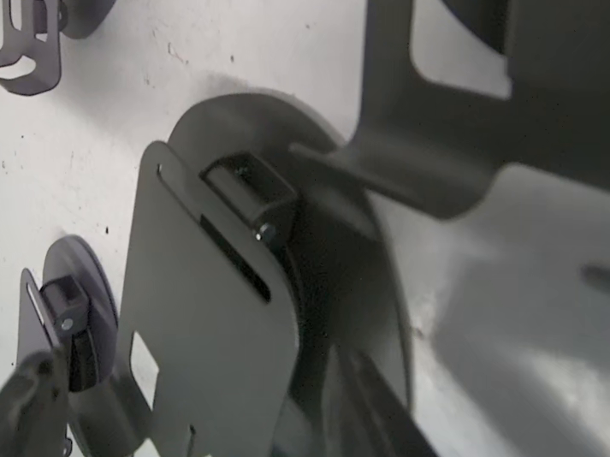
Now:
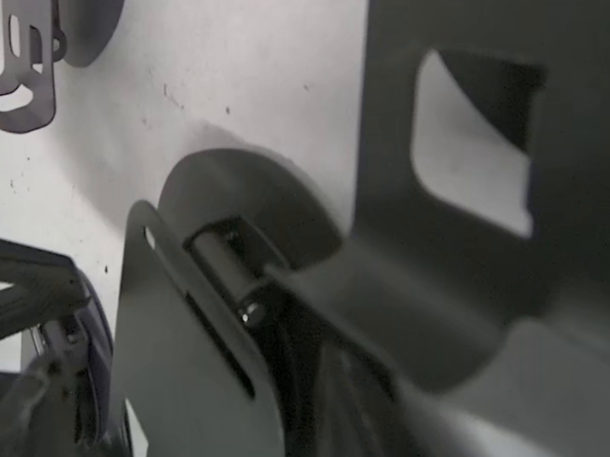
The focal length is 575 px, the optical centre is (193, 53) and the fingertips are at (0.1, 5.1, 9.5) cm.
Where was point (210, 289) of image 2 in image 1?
[226, 209]
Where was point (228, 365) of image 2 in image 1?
[243, 275]
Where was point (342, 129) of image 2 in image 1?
[344, 60]
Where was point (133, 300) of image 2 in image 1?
[146, 237]
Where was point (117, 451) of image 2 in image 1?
[124, 384]
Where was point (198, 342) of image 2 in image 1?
[214, 259]
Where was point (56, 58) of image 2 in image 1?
[60, 28]
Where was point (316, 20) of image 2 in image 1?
out of view
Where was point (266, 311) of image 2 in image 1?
[277, 231]
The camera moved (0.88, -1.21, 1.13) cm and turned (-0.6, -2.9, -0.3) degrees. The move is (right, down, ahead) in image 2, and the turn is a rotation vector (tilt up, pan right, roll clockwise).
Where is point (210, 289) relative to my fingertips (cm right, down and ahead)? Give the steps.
Same point in image 1: (226, 209)
Lens distortion: small
Without the rotation = (226, 209) rotated by (0.6, 2.9, 0.3) degrees = (254, 203)
Parallax in y = 203 - 289 = -86 px
Pixels from centre = 203 - 53 = 150 px
Depth = (focal length * move down - pixels from centre * move ahead) / parallax = (575 * (-1.21) - 150 * 1.13) / (-86) = (-695.75 - 169.5) / (-86) = -865.25 / (-86) = 10.1 cm
Right of the camera ≈ 0.3 cm
Down from the camera ≈ 3.9 cm
Offset = (right, down, depth) - fingertips = (0.3, 3.9, 10.1) - (0.1, 5.1, 9.5) = (0.2, -1.2, 0.6) cm
Would the fingertips close on that exact spot? maybe
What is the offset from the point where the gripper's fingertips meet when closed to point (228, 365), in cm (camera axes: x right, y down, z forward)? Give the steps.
Same point in image 1: (243, 275)
Lens distortion: small
Without the rotation = (243, 275) rotated by (0.6, 2.9, 0.3) degrees = (271, 270)
Parallax in y = 270 - 365 = -95 px
Pixels from centre = 270 - 53 = 217 px
Depth = (focal length * move down - pixels from centre * move ahead) / parallax = (575 * (-1.21) - 217 * 1.13) / (-95) = (-695.75 - 245.21) / (-95) = -940.96 / (-95) = 9.9 cm
Right of the camera ≈ 0.6 cm
Down from the camera ≈ 5.0 cm
Offset = (right, down, depth) - fingertips = (0.6, 5.0, 9.9) - (0.1, 5.1, 9.5) = (0.5, -0.1, 0.4) cm
Would the fingertips close on that exact spot? yes
